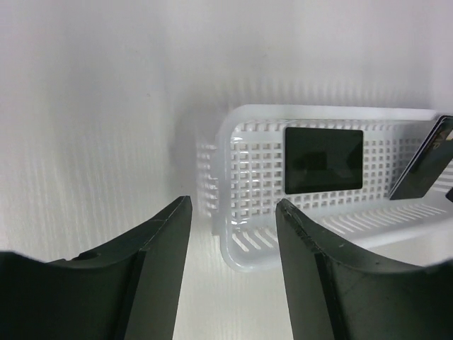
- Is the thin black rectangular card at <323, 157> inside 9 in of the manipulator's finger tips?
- yes
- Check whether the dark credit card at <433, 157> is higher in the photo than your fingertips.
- yes
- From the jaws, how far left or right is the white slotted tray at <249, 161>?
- right: 0.5 in
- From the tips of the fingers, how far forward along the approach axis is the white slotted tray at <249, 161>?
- ~2.4 in
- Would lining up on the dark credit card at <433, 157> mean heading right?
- yes
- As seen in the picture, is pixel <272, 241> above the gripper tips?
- no
